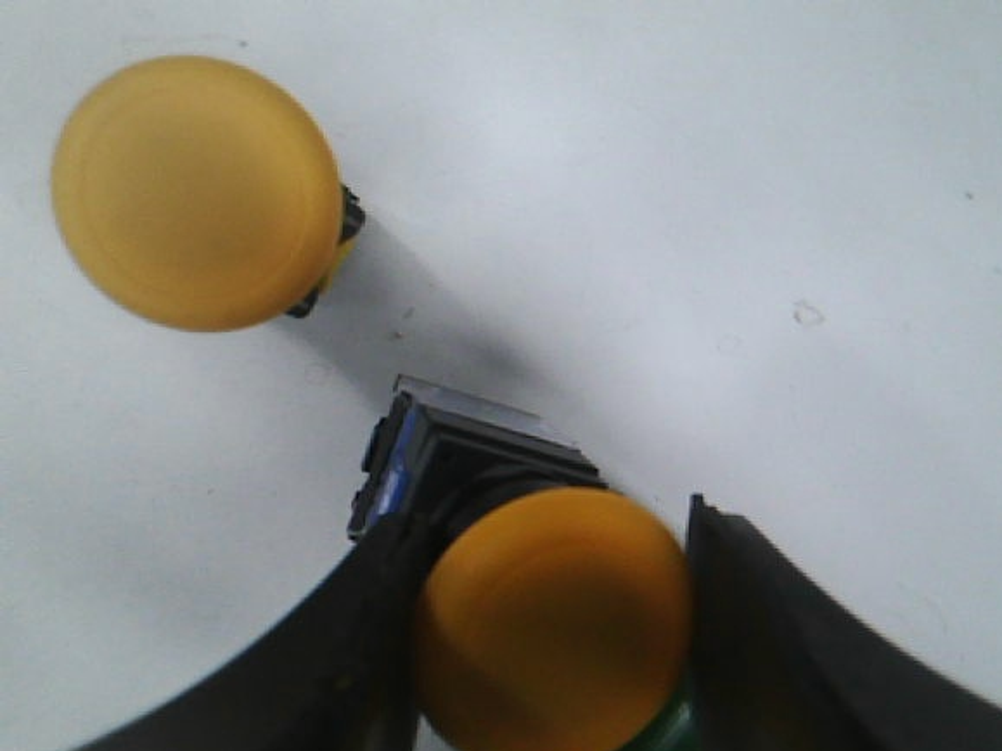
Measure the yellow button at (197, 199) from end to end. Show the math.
True span: about 3.7 cm
Endpoints: (197, 57), (197, 329)
Span in pixels = 329 - 57 = 272 px
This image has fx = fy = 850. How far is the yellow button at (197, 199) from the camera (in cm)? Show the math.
Depth = focal length * true span / span in pixels = 850 * 3.7 / 272 = 11.6 cm
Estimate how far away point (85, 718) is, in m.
0.199
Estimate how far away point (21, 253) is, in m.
0.181
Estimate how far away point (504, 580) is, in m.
0.106
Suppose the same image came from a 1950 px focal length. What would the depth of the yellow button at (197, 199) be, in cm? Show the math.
Depth = focal length * true span / span in pixels = 1950 * 3.7 / 272 = 26.5 cm
